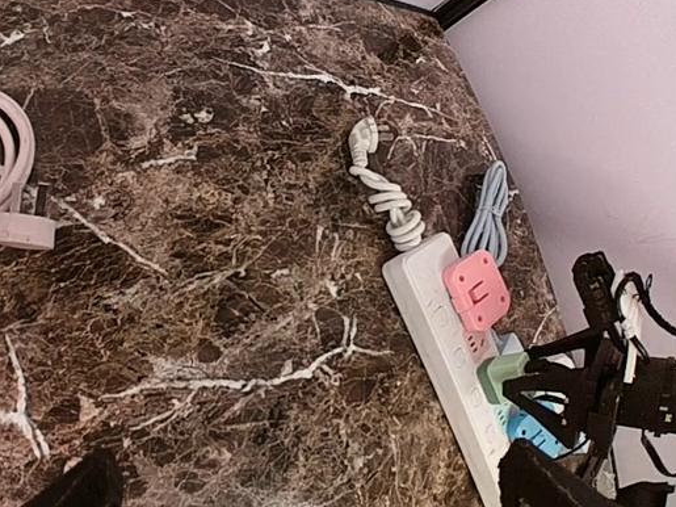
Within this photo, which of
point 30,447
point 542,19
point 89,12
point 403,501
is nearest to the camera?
point 30,447

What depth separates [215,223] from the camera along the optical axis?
0.301 meters

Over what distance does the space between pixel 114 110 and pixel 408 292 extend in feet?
0.875

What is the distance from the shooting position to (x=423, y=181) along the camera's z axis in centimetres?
46.5

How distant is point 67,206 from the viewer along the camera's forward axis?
237mm

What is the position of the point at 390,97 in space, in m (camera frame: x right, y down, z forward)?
(0.059, -0.170, 0.474)

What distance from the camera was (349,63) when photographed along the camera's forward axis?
449 millimetres

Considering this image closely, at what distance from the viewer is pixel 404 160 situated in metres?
0.455

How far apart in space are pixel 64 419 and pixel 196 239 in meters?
0.143

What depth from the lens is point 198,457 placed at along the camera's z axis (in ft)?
0.814

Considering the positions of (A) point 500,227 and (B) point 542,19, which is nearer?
(A) point 500,227

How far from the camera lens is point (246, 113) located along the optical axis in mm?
343

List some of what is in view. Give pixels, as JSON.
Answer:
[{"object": "light blue cable", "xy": [492, 214]}]

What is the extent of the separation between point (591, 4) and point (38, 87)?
0.690 meters

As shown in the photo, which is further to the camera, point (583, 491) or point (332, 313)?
point (332, 313)

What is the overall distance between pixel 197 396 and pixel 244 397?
33 mm

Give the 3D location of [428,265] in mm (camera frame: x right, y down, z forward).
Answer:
(78, 11, 383)

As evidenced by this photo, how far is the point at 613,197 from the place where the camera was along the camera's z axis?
579mm
